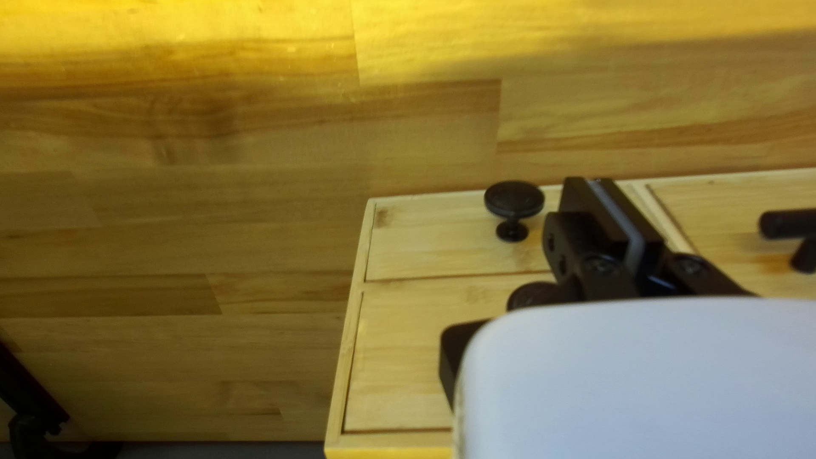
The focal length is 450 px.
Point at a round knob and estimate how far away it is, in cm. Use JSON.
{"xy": [513, 201], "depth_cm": 22.6}
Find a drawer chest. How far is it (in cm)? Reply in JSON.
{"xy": [434, 242], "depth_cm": 24.1}
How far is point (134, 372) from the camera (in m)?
0.410
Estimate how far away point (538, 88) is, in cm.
24.4
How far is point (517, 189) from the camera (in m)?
0.233
